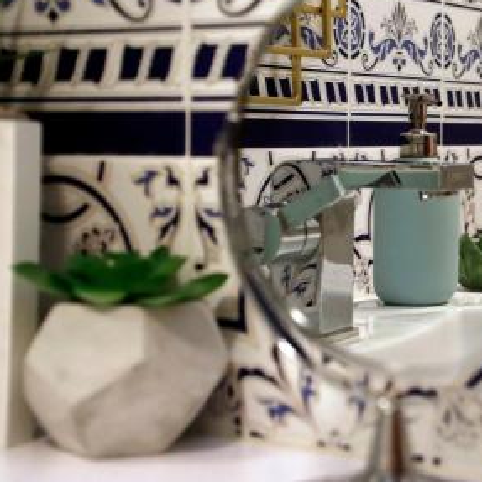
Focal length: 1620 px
Prompt: If I'm looking through this camera, how far away is the round mirror at (x=412, y=170)?
Response: 72.8 cm or so.

Prompt: Depth to the faceted white planter at (x=123, y=375), please.
Response: The faceted white planter at (x=123, y=375) sits about 67.5 cm away.

Prompt: Would pixel (x=403, y=165) be more than 40 cm from the camera in this shot?
Response: Yes.

Prompt: Depth to pixel (x=66, y=130), please.
Response: It's 75.7 cm away.

Prompt: Is pixel (x=333, y=19) nearer than 200 cm to the camera or not?
Response: Yes.

Prompt: Please determine how far apart the faceted white planter at (x=123, y=375) and the round mirror at (x=412, y=170) are.
Response: Estimated: 15.8 cm.

Prompt: Estimate how far from the lens pixel (x=7, y=165) is.
Response: Depth: 71.2 cm.

Prompt: How far is pixel (x=7, y=165) from pixel (x=66, y=130)?
Response: About 5.1 cm.

